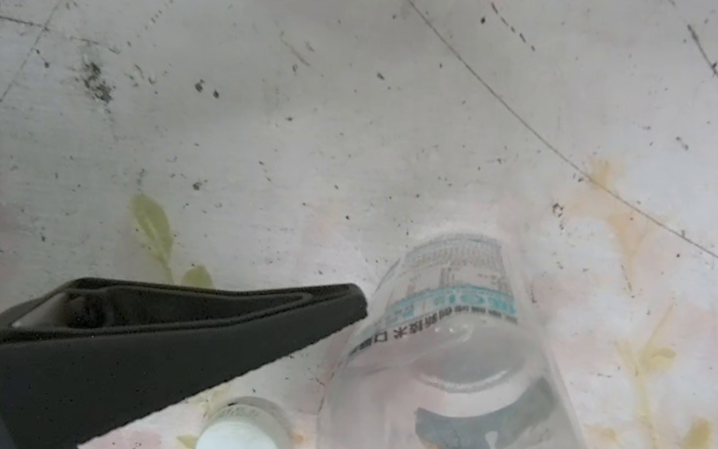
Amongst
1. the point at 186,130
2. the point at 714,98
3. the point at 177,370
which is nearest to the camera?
the point at 177,370

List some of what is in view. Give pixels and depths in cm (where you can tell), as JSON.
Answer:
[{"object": "loose cap", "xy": [240, 445], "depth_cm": 25.8}, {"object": "short bottle", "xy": [461, 400]}]

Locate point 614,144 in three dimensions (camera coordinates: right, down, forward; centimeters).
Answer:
(9.8, -2.8, 22.2)

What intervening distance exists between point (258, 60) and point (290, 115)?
0.068ft

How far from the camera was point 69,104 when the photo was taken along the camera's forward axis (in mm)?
256

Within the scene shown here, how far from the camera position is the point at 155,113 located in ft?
0.823

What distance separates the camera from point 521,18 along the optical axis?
0.727 ft

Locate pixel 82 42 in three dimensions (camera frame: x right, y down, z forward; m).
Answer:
(-0.099, -0.059, 0.251)

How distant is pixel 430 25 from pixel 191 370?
149mm

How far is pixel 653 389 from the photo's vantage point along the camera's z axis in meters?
0.233

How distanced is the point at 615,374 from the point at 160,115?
0.680ft

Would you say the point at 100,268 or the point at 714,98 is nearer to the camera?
the point at 714,98

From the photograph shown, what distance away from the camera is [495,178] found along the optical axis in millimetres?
232

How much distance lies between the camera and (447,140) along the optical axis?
0.233 metres

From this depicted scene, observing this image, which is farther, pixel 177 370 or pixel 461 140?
pixel 461 140

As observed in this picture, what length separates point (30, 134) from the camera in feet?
0.857

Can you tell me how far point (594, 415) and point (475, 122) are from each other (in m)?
0.127

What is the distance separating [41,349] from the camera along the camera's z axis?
0.121 metres
